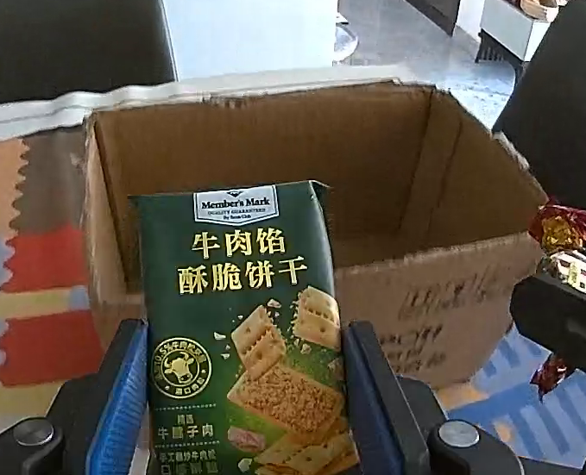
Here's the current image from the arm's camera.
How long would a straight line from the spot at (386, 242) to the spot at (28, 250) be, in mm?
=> Best guess: 305mm.
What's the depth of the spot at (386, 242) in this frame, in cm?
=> Roughly 43.7cm from the viewpoint.
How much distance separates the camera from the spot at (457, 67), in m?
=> The depth is 2.504m.
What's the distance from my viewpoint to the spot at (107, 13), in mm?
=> Estimated at 672mm.
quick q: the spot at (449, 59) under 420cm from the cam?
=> yep
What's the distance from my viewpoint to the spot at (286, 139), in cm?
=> About 34.3cm from the camera.
